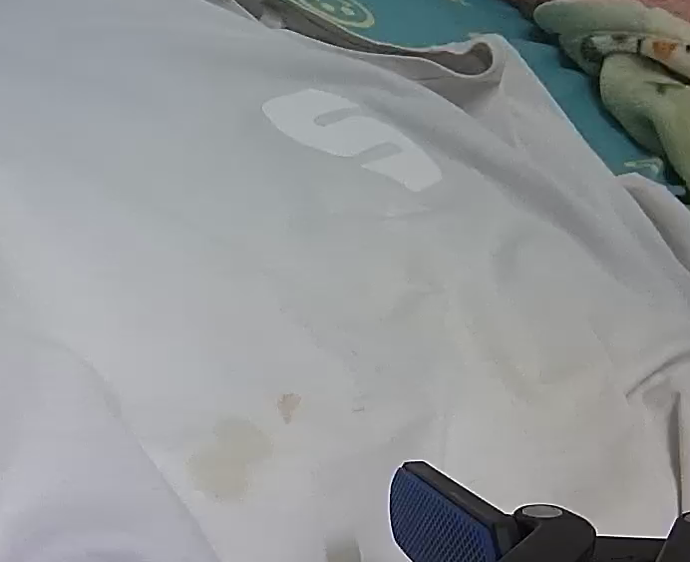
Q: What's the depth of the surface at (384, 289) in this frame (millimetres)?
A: Close to 296 mm.
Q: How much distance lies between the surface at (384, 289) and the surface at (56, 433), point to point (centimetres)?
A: Around 15 cm, point to point.
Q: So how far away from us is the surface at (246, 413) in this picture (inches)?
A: Depth: 9 in.
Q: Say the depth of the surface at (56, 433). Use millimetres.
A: Roughly 174 mm.
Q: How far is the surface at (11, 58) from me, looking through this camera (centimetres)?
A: Roughly 30 cm from the viewpoint.
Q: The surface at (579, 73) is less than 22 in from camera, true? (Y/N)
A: N
